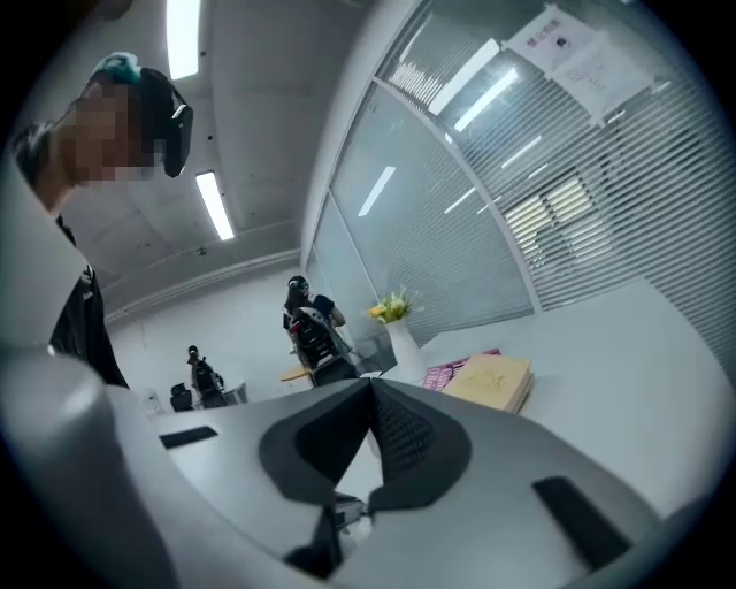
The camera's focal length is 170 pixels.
How far is the point at (x=240, y=396) from me, looking through this camera? [feet] Round it.
8 feet
Distance between the point at (x=366, y=336) and the point at (x=240, y=396) please
[feet] Round it.
9 feet
The point at (x=285, y=367) to the point at (x=345, y=241), how far? [feet] Round it.
9 feet
i need the depth for the point at (x=285, y=367)
[feet] Round it.
10 feet
Which object lies further away from the lens, the point at (x=255, y=239) or the point at (x=345, y=241)?
The point at (x=255, y=239)
what depth is the point at (x=366, y=336) at
[feet] Round it.
7 feet
Estimate the camera's range to the point at (x=467, y=339). [feet] Round it.
2 feet
From the camera, how far is the point at (x=444, y=270)? [feet] Round it.
3 feet
